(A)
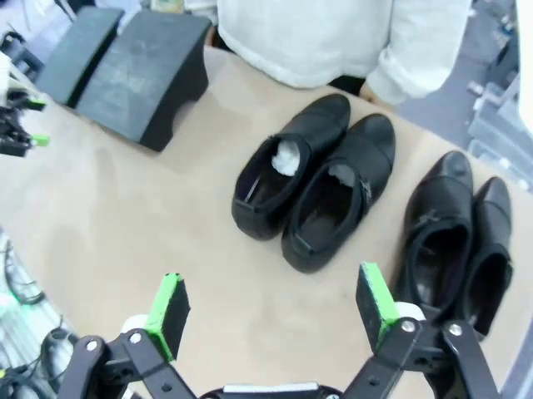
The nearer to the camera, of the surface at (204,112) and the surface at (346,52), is the surface at (346,52).
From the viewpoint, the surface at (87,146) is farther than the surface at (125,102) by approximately 7.0 centimeters.
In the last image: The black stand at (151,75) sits 45.2 centimeters from the camera.
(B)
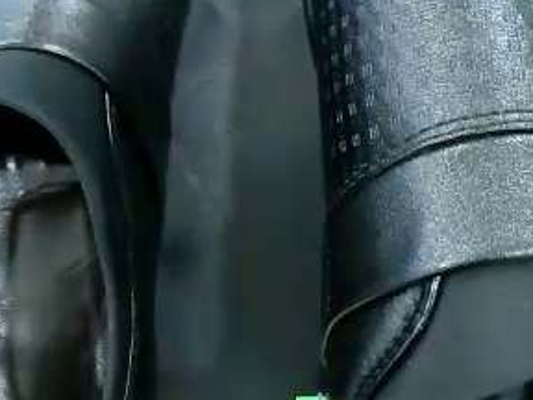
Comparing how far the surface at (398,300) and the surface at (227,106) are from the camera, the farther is the surface at (227,106).
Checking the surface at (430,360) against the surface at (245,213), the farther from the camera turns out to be the surface at (245,213).
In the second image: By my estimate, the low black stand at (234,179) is 23.5 centimeters from the camera.
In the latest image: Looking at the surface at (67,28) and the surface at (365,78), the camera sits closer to the surface at (365,78).
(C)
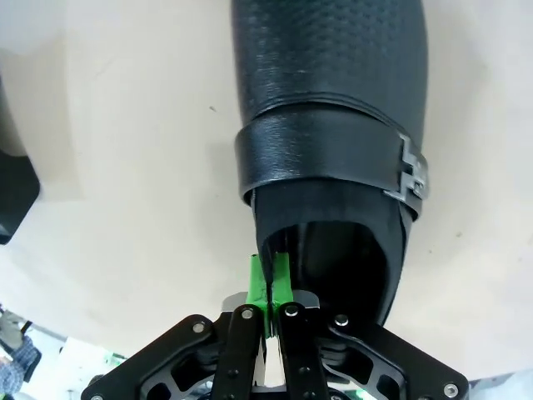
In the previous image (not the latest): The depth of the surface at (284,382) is 23.9 centimeters.
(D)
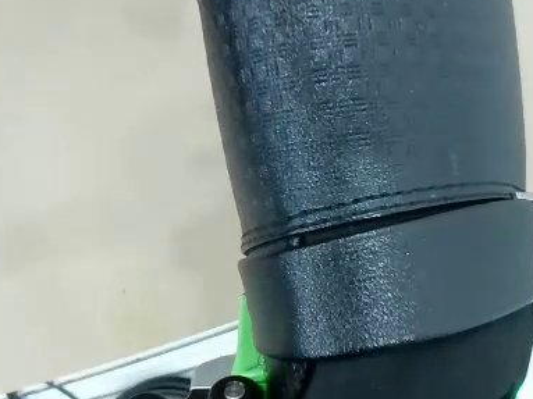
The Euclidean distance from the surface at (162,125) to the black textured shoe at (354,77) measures 27.6 centimeters.
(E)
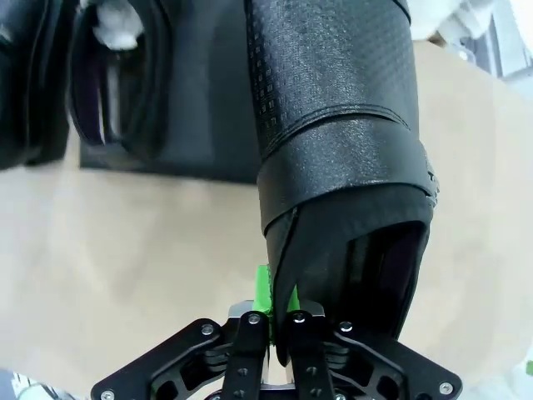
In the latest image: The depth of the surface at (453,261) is 39.4 centimeters.
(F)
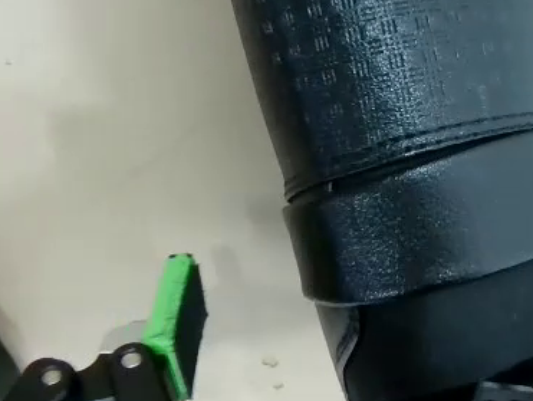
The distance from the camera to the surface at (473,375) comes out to 8.4 centimeters.
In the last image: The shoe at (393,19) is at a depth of 8.3 centimeters.
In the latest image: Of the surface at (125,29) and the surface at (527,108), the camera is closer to the surface at (527,108).
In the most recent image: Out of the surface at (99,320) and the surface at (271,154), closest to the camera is the surface at (271,154).
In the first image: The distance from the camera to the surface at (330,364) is 34.9 centimeters.
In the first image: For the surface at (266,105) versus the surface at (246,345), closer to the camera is the surface at (246,345).
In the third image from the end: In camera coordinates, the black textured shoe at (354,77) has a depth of 8.1 centimeters.
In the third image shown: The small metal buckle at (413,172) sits 11.3 centimeters from the camera.
